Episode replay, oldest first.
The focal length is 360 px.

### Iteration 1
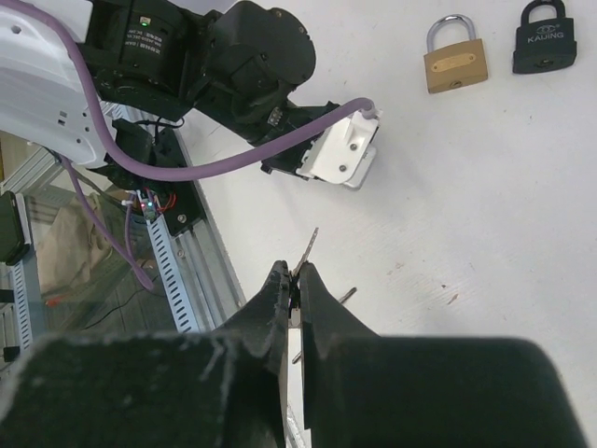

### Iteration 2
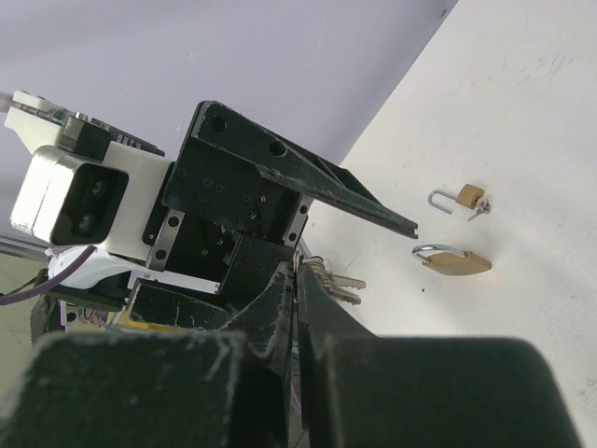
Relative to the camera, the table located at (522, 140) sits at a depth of 47.3 centimeters.
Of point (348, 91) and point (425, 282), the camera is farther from point (348, 91).
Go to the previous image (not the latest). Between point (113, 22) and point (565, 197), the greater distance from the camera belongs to point (565, 197).
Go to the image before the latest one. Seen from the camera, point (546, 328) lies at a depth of 34.9 centimeters.
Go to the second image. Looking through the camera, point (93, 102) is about 63.2 centimeters away.
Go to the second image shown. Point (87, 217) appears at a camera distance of 17.8 centimeters.
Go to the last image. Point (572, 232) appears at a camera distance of 39.4 centimeters.
